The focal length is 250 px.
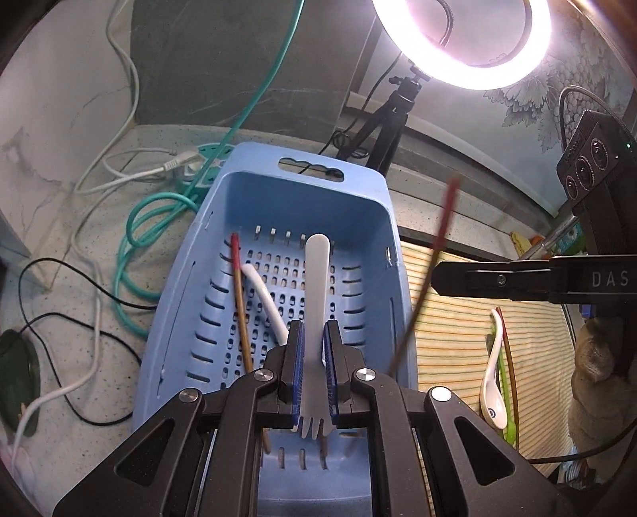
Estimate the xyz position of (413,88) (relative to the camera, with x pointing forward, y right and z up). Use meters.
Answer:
(0.222, 0.120, 0.214)

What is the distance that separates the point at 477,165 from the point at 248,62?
486 millimetres

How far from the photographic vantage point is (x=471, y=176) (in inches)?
15.72

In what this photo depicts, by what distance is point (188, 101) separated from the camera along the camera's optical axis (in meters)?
0.284

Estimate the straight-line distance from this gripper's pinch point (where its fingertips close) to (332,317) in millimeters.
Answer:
116

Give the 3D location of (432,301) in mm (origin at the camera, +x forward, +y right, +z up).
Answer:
(253, 134, -42)

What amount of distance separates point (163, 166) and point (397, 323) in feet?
0.948

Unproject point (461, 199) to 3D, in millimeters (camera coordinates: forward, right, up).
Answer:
(421, 299, 132)

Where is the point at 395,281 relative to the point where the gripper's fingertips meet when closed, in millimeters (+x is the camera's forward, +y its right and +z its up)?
(66, 69, 20)

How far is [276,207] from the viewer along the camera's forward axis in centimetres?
25.3

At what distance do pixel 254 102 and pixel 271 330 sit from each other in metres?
0.241

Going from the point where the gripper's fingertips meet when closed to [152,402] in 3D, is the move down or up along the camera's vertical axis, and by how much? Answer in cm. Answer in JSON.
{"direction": "down", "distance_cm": 4.7}

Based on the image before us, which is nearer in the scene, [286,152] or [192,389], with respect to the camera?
[192,389]

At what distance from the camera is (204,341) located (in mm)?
192

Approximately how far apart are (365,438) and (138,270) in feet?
0.923

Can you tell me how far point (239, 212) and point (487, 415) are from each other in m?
0.355

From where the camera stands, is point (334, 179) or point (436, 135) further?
point (436, 135)

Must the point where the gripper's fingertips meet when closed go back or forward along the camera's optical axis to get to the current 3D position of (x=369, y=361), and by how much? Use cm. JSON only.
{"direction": "forward", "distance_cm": 7.2}

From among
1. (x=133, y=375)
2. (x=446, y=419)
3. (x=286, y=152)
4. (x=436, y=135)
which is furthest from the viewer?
(x=436, y=135)

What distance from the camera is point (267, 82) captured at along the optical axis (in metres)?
0.202

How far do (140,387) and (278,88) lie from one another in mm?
375

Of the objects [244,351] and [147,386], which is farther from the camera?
[244,351]

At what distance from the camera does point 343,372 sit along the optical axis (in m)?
0.082

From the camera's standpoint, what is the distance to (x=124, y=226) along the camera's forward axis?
24.3 centimetres

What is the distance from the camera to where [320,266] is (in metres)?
0.125

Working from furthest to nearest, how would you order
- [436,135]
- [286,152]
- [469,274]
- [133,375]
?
[436,135] → [286,152] → [133,375] → [469,274]

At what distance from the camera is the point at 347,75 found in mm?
265
